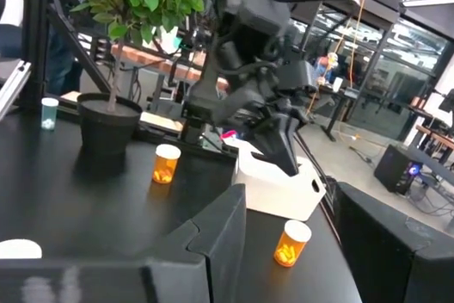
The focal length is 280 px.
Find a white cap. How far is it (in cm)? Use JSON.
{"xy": [168, 151], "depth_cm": 55.4}
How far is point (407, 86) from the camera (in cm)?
515.5
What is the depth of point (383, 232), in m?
0.07
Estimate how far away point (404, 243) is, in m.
0.06
